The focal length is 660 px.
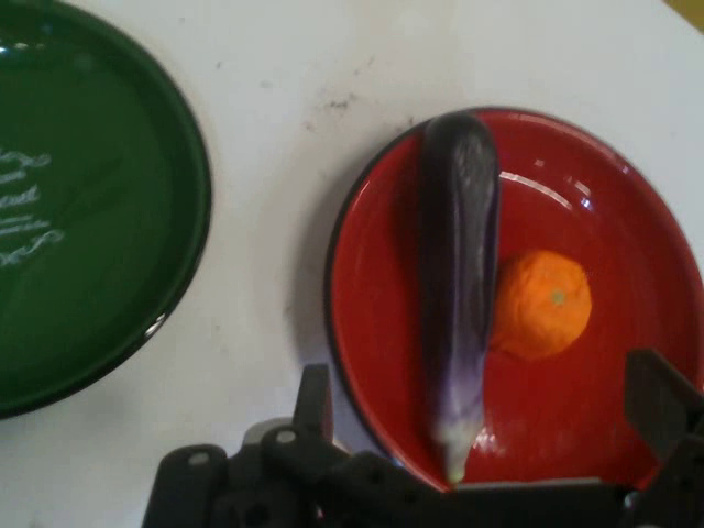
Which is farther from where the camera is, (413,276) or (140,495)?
(413,276)

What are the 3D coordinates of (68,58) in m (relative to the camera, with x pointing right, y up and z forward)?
(-0.158, 0.114, 0.374)

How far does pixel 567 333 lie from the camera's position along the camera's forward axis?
37.6 cm

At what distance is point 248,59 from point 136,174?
4.24 inches

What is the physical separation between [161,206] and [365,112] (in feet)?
0.48

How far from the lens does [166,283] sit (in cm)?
34.5

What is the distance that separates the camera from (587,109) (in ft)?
1.59

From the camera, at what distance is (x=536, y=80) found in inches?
18.82

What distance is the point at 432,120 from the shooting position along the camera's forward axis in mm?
394

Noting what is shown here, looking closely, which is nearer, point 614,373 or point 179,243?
point 179,243

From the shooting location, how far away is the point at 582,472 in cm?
39.4

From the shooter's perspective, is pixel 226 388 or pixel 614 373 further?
pixel 614 373

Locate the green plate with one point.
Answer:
(89, 219)

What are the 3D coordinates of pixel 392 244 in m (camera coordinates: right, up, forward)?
(0.024, 0.011, 0.402)

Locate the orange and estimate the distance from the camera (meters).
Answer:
(540, 303), 0.373 meters

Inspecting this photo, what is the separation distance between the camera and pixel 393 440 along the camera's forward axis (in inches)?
13.80

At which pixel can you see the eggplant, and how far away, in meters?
[461, 276], 0.364 meters

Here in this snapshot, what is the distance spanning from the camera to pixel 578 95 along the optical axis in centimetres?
48.5

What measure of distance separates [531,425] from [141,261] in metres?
0.24

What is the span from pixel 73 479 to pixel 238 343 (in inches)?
4.08
